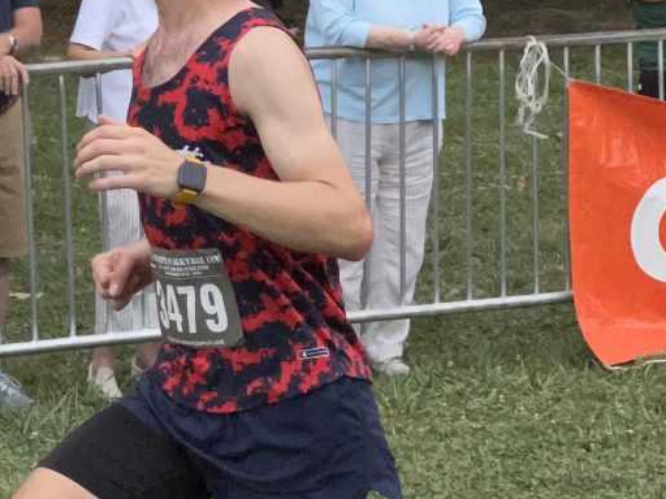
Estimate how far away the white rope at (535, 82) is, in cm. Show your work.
Edges: (545, 43), (520, 131)
True size ≈ 32.6 cm
Apparent size = sqrt((545 - 520)^2 + (131 - 43)^2) = 91 px
Focal length ≈ 2160 px
Distance from the camera = focal length * true size / apparent size = 2160 * 32.6 / 91 = 773.8 cm
